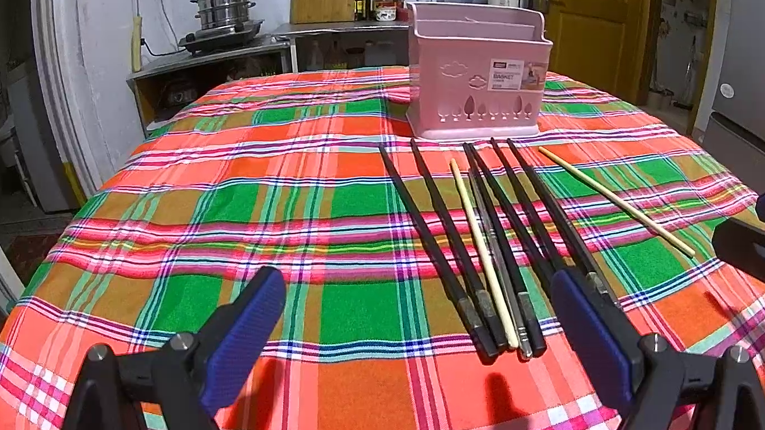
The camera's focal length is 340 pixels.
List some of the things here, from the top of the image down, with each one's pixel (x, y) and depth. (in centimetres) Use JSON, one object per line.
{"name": "pink plastic basket", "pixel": [478, 71], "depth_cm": 33.0}
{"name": "black chopstick", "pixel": [477, 167], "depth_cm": 30.8}
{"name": "black chopstick", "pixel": [580, 255], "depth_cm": 20.1}
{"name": "black chopstick", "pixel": [545, 264], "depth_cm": 20.0}
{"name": "black chopstick", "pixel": [475, 289], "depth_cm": 18.3}
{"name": "beige wooden chopstick", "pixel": [499, 302], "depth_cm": 17.4}
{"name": "black chopstick", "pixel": [484, 344], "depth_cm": 15.1}
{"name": "black chopstick", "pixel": [524, 351], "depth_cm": 14.7}

